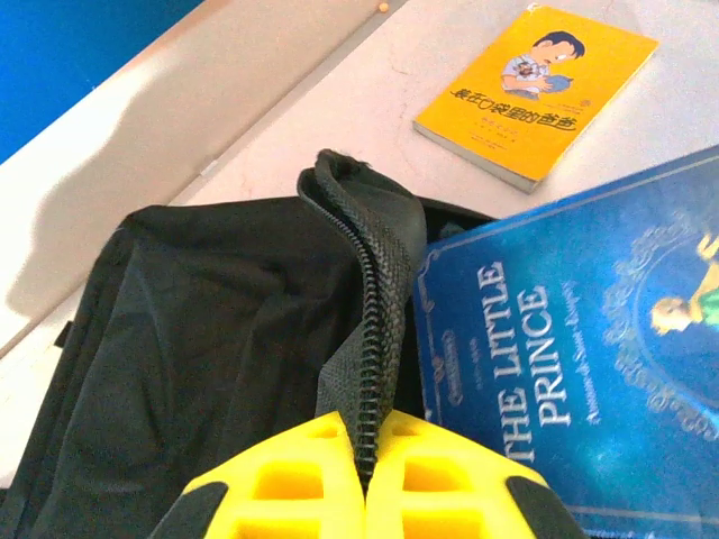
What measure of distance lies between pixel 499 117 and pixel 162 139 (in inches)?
13.48

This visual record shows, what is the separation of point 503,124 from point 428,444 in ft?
1.344

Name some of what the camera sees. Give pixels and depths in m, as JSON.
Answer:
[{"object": "bag", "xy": [192, 338], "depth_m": 0.304}, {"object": "blue hardcover book", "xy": [573, 372], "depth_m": 0.192}, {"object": "yellow paperback", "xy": [534, 91], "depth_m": 0.435}]

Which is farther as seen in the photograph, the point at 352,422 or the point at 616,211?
the point at 616,211

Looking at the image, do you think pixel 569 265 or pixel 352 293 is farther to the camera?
pixel 352 293

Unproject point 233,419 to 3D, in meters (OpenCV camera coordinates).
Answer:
(-0.083, 0.098, 0.286)

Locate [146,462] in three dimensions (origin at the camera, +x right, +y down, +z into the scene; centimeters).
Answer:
(-13.5, 12.3, 27.8)

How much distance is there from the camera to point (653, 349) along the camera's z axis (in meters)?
0.174

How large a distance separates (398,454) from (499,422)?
157mm

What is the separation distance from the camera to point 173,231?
0.338 metres

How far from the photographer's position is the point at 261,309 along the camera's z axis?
0.312m

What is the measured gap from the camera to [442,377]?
0.237 meters

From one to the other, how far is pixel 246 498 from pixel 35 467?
31.8 cm

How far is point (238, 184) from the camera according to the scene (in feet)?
1.563

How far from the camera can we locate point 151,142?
44.8cm

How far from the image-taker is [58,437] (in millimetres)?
293

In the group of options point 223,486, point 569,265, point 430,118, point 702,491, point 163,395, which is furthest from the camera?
point 430,118

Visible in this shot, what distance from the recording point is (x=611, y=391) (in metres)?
0.181
